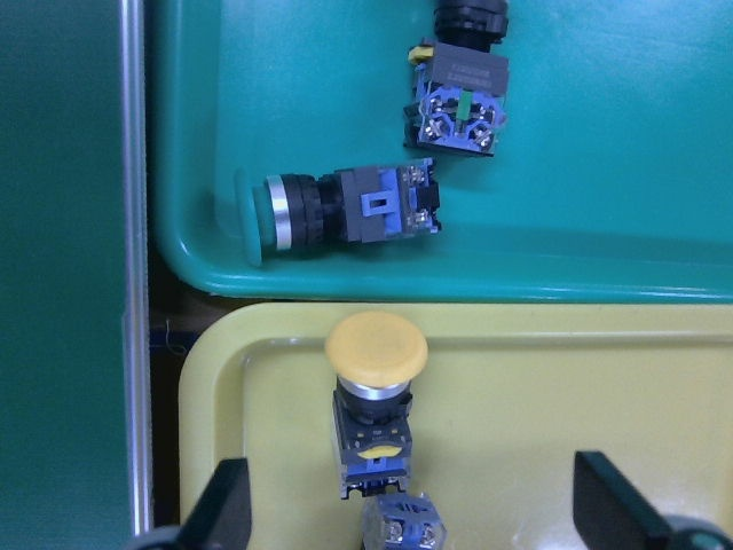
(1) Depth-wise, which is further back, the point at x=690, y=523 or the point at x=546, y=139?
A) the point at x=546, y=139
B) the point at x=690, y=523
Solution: B)
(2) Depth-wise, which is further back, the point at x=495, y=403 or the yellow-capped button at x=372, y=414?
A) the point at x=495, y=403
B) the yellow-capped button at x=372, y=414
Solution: A)
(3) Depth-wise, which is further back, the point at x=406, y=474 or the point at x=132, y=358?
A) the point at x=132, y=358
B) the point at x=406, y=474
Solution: B)
